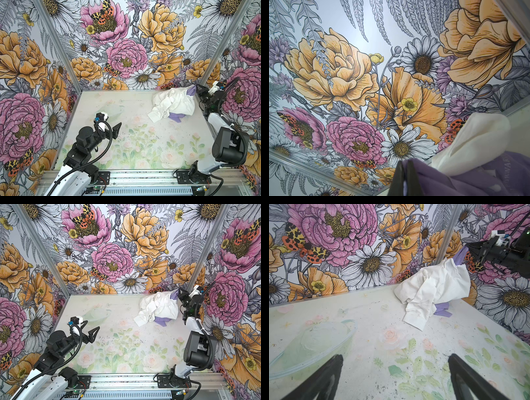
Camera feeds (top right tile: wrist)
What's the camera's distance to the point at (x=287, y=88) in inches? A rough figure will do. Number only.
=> 19
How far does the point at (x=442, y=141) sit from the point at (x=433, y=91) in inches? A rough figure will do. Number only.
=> 9
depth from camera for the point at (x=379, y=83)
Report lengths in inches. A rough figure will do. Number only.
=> 15
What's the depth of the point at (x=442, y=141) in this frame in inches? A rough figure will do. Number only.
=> 18
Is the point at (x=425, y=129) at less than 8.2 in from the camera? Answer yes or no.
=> No
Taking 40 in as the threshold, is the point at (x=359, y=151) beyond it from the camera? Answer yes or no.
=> No
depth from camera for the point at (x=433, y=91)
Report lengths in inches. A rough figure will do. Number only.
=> 14
